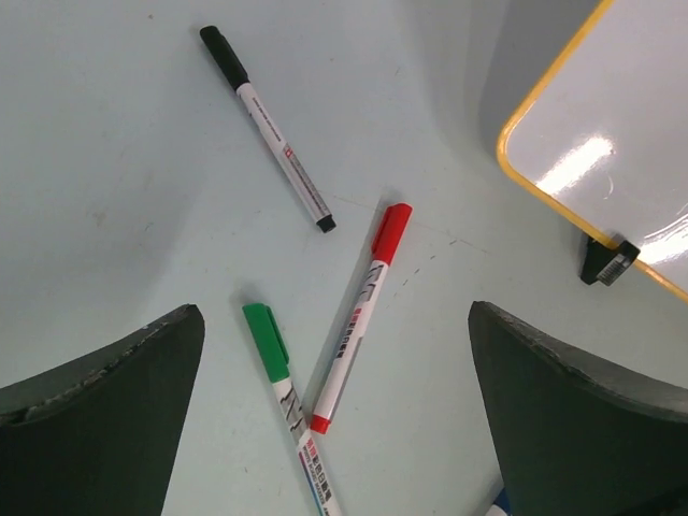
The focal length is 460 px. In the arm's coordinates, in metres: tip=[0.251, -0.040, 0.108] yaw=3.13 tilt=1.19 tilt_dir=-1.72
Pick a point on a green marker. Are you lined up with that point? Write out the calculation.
Green marker: pixel (284, 398)
Where the gripper would land if lowered vertically: (278, 349)
Gap right in the picture ~ 0.003 m
Gap up in the picture ~ -0.024 m
Picture right, in the arm's axes = (cos(yaw), sin(yaw)) = (cos(3.13), sin(3.13)) = (-1.000, 0.012)
Picture up, in the arm's axes = (-sin(yaw), cos(yaw)) = (-0.012, -1.000)
Move = gap right * picture right + gap up * picture up = 0.003 * (-1.000, 0.012) + (-0.024) * (-0.012, -1.000) = (-0.003, 0.024) m
Goal = tip + move = (0.251, -0.040) + (-0.003, 0.024) = (0.248, -0.016) m
Distance to move = sqrt((-0.003)**2 + 0.024**2) = 0.024 m
Lined up (within 0.02 m)? 0.024 >= 0.02, so no
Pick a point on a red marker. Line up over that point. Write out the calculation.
Red marker: pixel (359, 317)
Where the gripper would land if lowered vertically: (278, 349)
Gap right in the picture ~ 0.044 m
Gap up in the picture ~ 0.019 m
Picture right, in the arm's axes = (cos(yaw), sin(yaw)) = (cos(3.13), sin(3.13)) = (-1.000, 0.012)
Picture up, in the arm's axes = (-sin(yaw), cos(yaw)) = (-0.012, -1.000)
Move = gap right * picture right + gap up * picture up = 0.044 * (-1.000, 0.012) + 0.019 * (-0.012, -1.000) = (-0.044, -0.018) m
Goal = tip + move = (0.251, -0.040) + (-0.044, -0.018) = (0.207, -0.058) m
Distance to move = sqrt((-0.044)**2 + (-0.018)**2) = 0.048 m
Lined up already (within 0.02 m)? 0.048 >= 0.02, so no
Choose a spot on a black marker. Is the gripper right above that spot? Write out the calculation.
Black marker: pixel (268, 129)
Where the gripper would land if lowered vertically: (278, 349)
Gap right in the picture ~ -0.011 m
Gap up in the picture ~ 0.124 m
Picture right, in the arm's axes = (cos(yaw), sin(yaw)) = (cos(3.13), sin(3.13)) = (-1.000, 0.012)
Picture up, in the arm's axes = (-sin(yaw), cos(yaw)) = (-0.012, -1.000)
Move = gap right * picture right + gap up * picture up = -0.011 * (-1.000, 0.012) + 0.124 * (-0.012, -1.000) = (0.010, -0.124) m
Goal = tip + move = (0.251, -0.040) + (0.010, -0.124) = (0.261, -0.164) m
Distance to move = sqrt(0.010**2 + (-0.124)**2) = 0.124 m
Lined up (within 0.02 m)? 0.124 >= 0.02, so no
